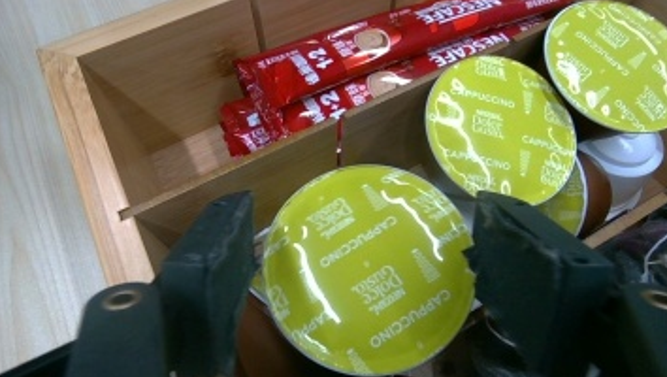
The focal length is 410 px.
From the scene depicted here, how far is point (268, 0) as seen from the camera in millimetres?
163

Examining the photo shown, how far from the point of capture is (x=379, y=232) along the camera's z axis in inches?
4.08

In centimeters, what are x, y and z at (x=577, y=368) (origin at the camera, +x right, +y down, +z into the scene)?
(4.1, 3.0, 6.9)

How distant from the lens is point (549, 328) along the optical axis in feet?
0.22

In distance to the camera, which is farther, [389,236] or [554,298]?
[389,236]

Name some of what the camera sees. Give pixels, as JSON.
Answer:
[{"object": "divider", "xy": [240, 185]}]

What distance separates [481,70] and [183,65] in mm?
116

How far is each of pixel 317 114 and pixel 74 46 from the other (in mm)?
90

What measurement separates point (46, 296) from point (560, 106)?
0.725ft

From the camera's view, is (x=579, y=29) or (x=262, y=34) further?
(x=262, y=34)

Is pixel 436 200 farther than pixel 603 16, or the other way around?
pixel 603 16

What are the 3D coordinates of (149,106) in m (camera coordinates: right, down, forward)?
(-0.080, -0.036, 0.176)

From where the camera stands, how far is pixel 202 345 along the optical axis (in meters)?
0.07

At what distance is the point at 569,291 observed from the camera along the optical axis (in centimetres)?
6.5

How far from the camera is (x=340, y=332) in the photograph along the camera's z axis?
9.3 centimetres

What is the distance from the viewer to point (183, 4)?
0.15 meters

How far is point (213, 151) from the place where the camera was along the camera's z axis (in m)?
0.20

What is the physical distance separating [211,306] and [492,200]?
0.06 m
